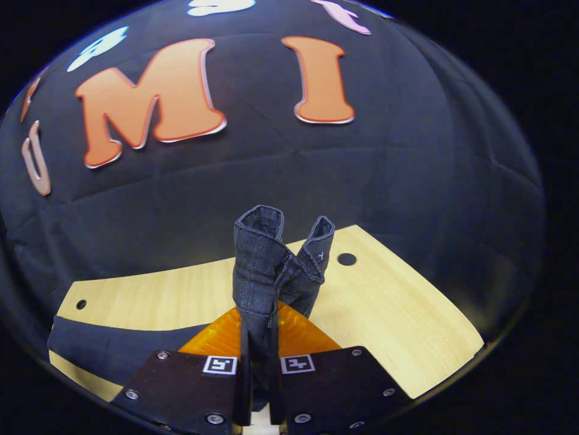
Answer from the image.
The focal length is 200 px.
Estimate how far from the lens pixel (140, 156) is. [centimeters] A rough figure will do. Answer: 29 cm
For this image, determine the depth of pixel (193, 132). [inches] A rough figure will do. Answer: 12 in
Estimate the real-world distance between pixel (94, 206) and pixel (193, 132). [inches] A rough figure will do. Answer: 13 in
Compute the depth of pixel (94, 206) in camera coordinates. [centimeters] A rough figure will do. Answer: 30 cm
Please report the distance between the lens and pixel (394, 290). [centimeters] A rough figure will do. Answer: 38 cm
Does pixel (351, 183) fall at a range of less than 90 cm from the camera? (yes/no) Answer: yes
